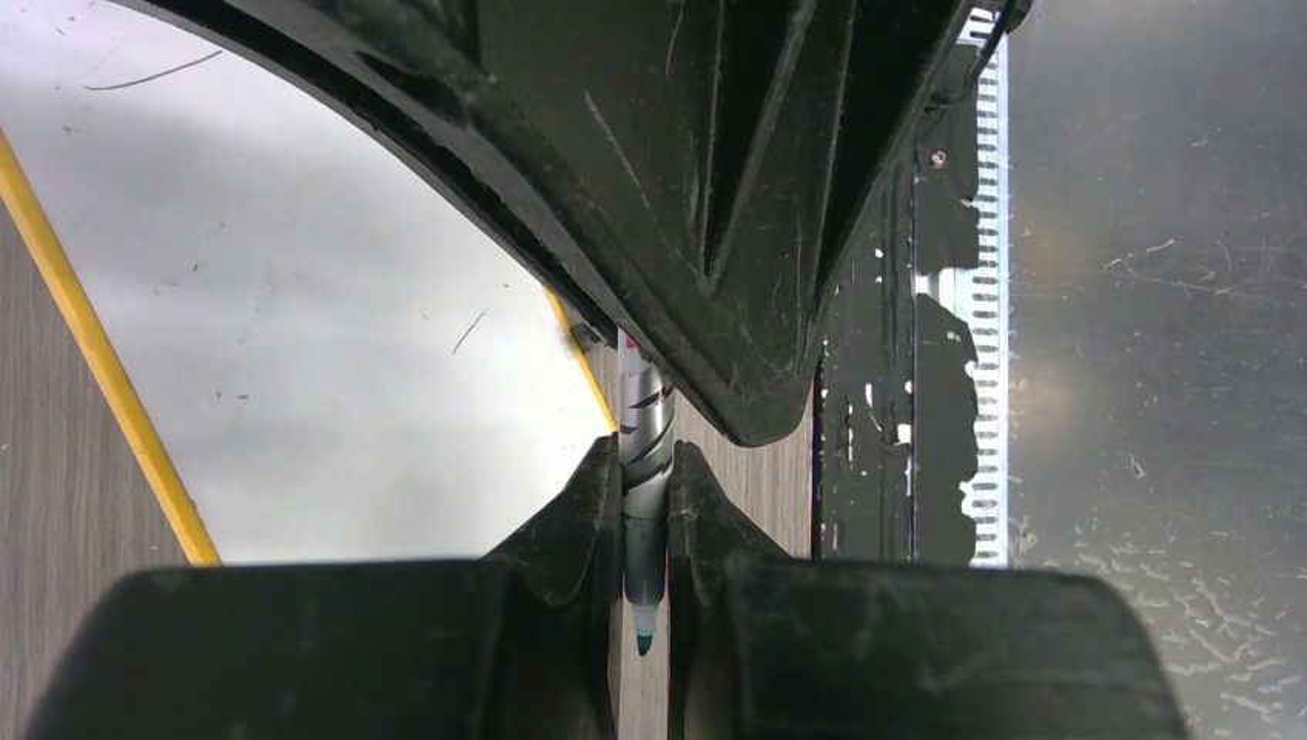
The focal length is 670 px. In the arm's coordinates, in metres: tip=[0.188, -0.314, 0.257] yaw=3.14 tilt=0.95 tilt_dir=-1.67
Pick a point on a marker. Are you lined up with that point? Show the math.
Marker: pixel (646, 407)
Going straight down, the gripper lands at: (590, 434)
Error right in the picture ≈ -0.003 m
Error up in the picture ≈ 0.009 m
Picture right, in the arm's axes = (cos(yaw), sin(yaw)) = (cos(3.14), sin(3.14)) = (-1.000, 0.002)
Picture up, in the arm's axes = (-sin(yaw), cos(yaw)) = (-0.002, -1.000)
Move = error right * picture right + error up * picture up = -0.003 * (-1.000, 0.002) + 0.009 * (-0.002, -1.000) = (0.003, -0.009) m
Target = tip + move = (0.188, -0.314) + (0.003, -0.009) = (0.191, -0.323) m
Distance to move = sqrt(0.003^2 + (-0.009)^2) = 0.009 m
Lined up (within 0.02 m)? 0.009 < 0.02, so yes
